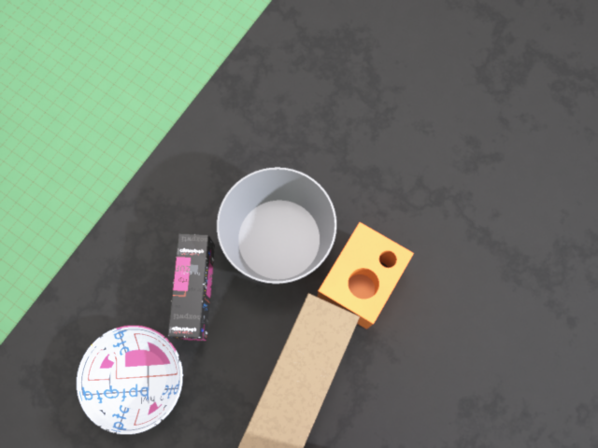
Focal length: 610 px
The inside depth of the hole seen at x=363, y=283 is 4 centimetres.
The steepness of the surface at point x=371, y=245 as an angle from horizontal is 0 deg.
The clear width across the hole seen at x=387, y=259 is 2 centimetres.
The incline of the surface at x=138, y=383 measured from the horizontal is 0 deg.
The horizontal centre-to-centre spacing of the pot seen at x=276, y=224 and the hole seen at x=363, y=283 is 10 centimetres.
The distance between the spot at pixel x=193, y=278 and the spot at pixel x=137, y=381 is 13 centimetres.
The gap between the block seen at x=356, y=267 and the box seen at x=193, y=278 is 12 centimetres.
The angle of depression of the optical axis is 76 deg.
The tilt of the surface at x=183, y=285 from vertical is 90 deg.
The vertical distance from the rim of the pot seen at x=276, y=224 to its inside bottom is 7 centimetres.
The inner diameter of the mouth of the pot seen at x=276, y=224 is 12 centimetres.
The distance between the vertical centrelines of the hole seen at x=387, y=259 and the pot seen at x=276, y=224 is 12 centimetres.
